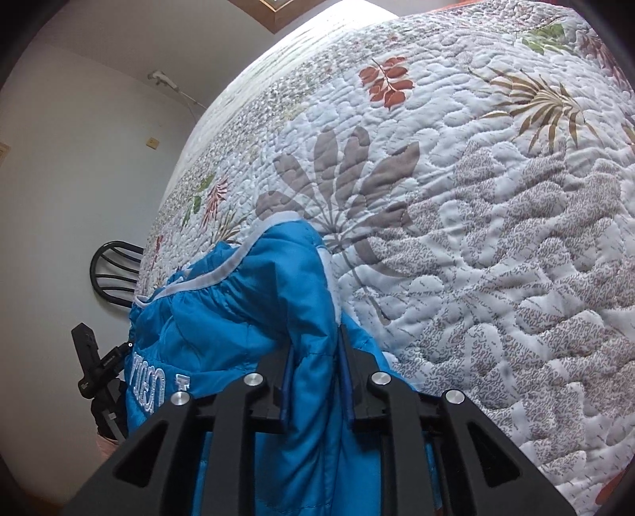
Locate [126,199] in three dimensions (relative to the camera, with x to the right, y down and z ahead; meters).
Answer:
(-1.170, -0.437, 1.112)

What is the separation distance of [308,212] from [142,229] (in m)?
1.471

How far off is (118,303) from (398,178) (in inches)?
54.67

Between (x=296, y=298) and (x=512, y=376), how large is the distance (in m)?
0.106

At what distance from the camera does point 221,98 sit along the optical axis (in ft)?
2.627

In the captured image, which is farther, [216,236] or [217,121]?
[217,121]

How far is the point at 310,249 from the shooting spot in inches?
5.14

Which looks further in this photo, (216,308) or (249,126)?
(249,126)

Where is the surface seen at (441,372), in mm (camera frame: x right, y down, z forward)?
(57, 46, 94)

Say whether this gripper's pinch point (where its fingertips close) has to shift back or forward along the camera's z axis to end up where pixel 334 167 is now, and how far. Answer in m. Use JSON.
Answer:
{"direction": "forward", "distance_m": 0.050}

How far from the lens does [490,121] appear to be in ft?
0.330

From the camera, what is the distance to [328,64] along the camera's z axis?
25.3 centimetres

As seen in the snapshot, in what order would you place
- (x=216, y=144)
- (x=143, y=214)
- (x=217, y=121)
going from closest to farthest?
(x=216, y=144), (x=217, y=121), (x=143, y=214)

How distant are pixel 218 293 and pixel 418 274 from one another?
12.6 centimetres

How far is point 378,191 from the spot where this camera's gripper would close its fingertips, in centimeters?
9.6

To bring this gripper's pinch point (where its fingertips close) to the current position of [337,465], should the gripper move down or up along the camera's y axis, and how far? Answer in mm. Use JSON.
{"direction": "down", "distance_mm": 50}

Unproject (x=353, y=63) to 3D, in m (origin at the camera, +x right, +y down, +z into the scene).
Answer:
(0.045, -0.258, 0.219)

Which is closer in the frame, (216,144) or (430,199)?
(430,199)

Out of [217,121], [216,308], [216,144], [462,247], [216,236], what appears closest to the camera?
[462,247]

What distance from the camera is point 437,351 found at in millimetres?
98

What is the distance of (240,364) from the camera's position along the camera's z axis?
139 mm

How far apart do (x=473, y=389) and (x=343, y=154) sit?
0.179 metres

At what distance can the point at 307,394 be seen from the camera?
0.092 metres

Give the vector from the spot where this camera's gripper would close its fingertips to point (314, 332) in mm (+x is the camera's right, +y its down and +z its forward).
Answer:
(-2, -9, -23)

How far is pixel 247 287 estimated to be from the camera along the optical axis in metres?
0.139

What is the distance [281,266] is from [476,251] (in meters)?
0.095

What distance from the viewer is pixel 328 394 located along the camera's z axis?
96mm
